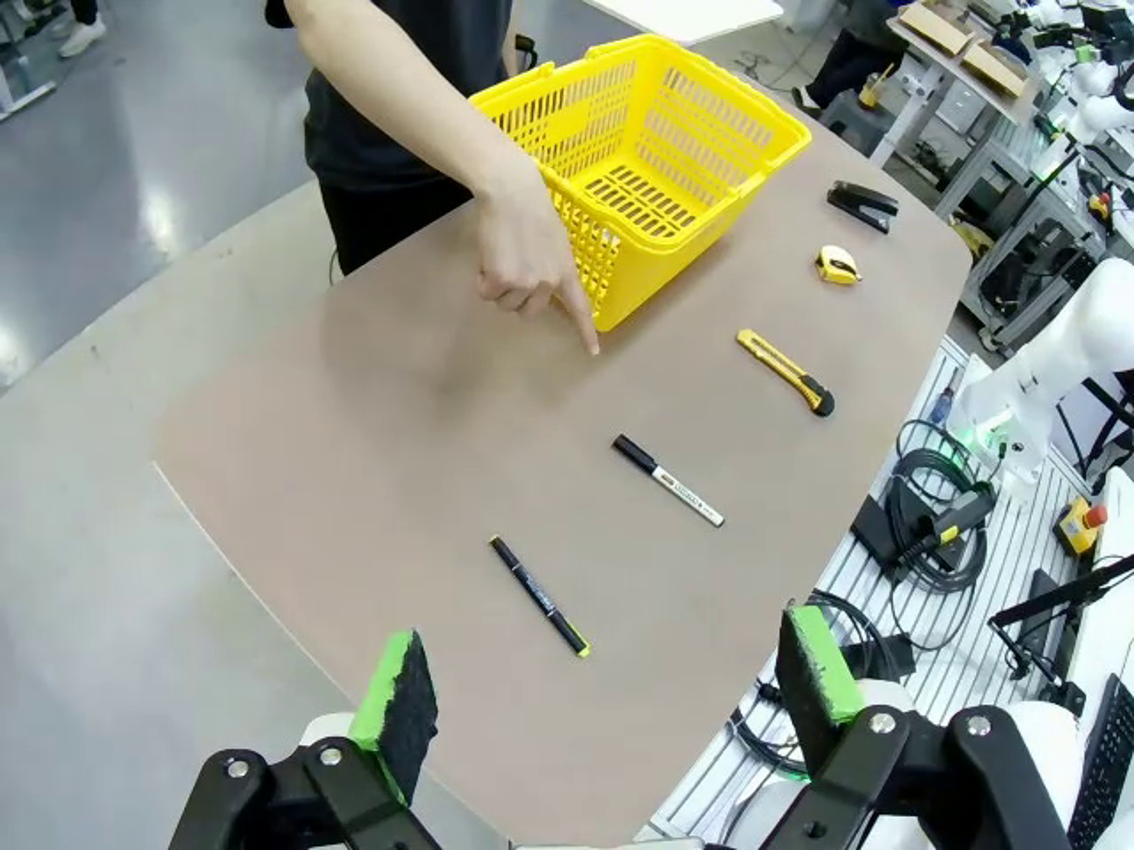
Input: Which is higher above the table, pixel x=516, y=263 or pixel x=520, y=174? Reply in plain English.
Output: Of pixel x=516, y=263 and pixel x=520, y=174, pixel x=520, y=174 is higher.
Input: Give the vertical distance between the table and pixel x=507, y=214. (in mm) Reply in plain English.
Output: Pixel x=507, y=214 is 211 mm above the table.
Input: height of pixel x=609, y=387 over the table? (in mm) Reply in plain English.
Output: Pixel x=609, y=387 is 0 mm above the table.
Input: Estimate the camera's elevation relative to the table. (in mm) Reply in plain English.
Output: The lens's height over the table is 554 mm.
